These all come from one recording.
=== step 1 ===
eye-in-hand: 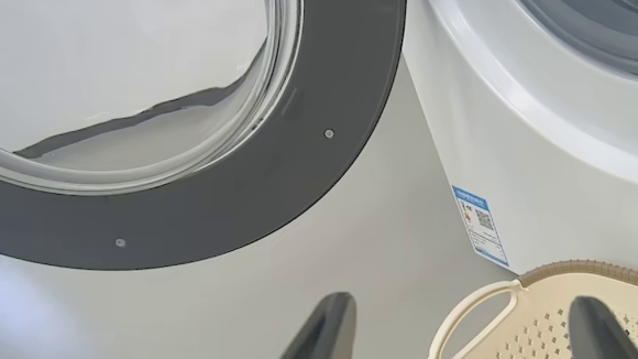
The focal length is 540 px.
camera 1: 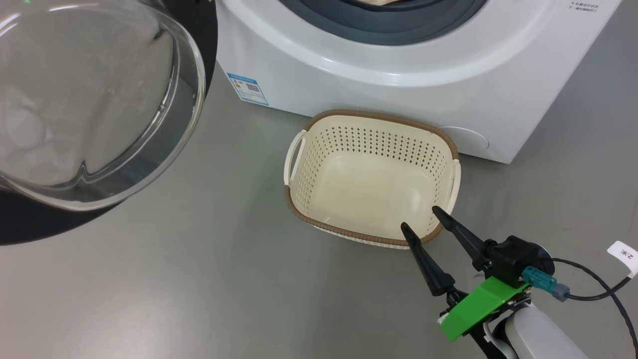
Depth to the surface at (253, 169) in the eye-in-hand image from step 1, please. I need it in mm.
493 mm
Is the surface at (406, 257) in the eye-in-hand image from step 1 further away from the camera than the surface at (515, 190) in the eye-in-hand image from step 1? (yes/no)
Yes
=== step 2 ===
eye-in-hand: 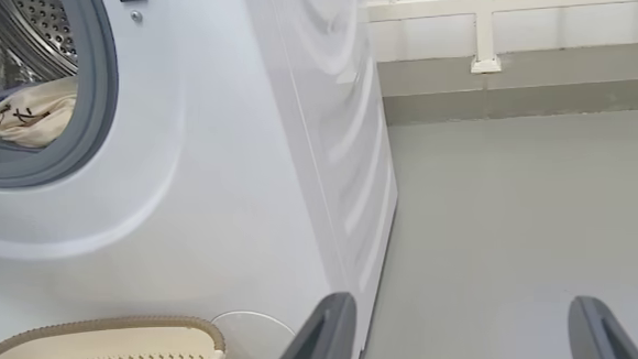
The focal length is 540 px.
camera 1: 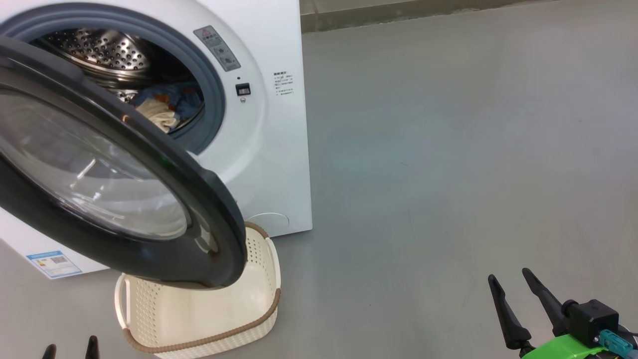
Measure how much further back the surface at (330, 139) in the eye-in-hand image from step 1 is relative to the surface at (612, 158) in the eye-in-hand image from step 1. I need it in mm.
104 mm
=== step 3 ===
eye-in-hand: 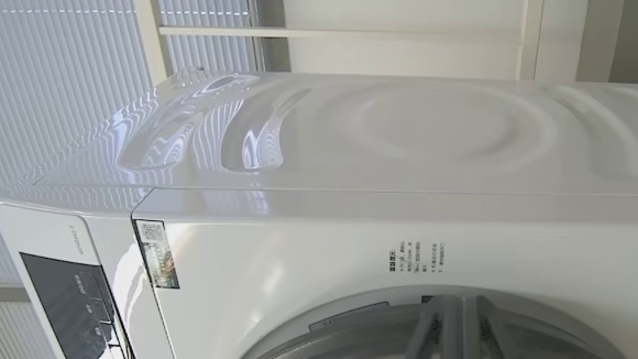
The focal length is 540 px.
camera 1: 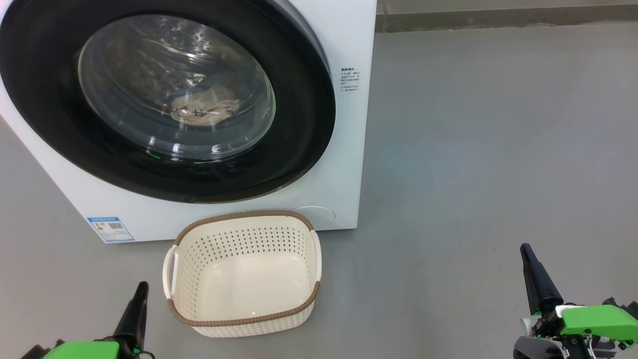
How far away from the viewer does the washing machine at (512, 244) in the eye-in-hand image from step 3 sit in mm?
393 mm
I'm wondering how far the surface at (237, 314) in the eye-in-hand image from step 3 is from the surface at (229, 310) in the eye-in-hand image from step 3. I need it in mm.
7 mm
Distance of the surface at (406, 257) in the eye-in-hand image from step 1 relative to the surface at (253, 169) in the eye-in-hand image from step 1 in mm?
359 mm
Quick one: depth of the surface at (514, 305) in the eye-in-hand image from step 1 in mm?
443 mm
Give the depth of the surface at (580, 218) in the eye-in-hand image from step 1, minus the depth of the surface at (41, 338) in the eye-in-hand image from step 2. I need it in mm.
-205 mm
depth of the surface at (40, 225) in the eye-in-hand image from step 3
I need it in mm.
474 mm
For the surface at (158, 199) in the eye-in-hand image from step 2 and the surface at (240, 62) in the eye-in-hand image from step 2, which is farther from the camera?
The surface at (158, 199) in the eye-in-hand image from step 2
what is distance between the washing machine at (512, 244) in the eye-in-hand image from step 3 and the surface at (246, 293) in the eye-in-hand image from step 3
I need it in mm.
219 mm
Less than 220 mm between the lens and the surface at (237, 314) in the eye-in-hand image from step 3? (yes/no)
No
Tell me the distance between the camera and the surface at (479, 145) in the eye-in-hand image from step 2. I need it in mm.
1147 mm
